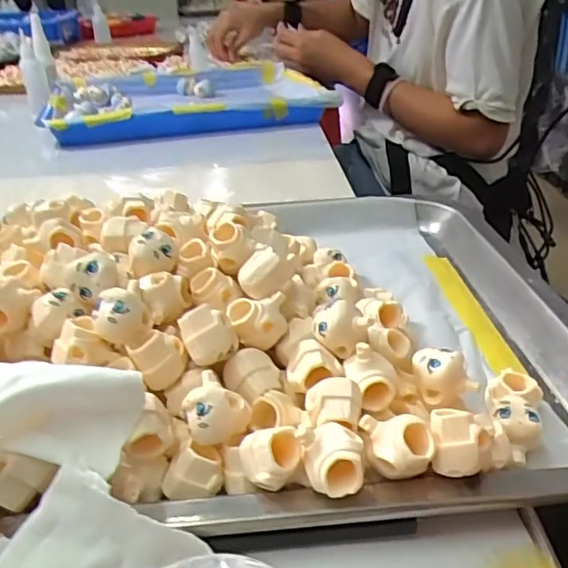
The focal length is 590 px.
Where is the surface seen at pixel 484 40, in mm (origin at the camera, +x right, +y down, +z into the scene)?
(258, -314, 759)

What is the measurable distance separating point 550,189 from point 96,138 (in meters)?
2.230

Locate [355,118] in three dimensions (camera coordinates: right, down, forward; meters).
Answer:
(0.126, -0.292, 1.033)

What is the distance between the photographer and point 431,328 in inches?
11.63

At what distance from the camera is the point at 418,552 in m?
0.186

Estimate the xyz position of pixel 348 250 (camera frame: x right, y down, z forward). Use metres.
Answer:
(0.042, -0.022, 0.382)

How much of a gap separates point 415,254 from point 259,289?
16.9cm

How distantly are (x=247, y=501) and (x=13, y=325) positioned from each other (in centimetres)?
11.7

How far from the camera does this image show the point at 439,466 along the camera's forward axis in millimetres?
188

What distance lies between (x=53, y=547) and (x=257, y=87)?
2.482ft

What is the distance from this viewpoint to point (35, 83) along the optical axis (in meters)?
0.765

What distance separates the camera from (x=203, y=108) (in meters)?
0.633

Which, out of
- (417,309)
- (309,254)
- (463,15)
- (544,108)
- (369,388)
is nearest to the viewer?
(369,388)

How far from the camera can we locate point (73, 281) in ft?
0.740

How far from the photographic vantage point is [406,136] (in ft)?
2.966

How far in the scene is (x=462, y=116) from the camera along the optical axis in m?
0.801

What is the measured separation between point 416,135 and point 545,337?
66.5cm

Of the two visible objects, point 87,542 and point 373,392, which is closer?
point 87,542

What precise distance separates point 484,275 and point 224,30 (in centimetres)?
85.8

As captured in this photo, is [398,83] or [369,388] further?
[398,83]

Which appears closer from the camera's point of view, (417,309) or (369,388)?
(369,388)

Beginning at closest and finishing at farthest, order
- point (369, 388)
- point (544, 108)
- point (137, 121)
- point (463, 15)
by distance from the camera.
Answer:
point (369, 388)
point (137, 121)
point (463, 15)
point (544, 108)

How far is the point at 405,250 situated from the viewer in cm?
37.8
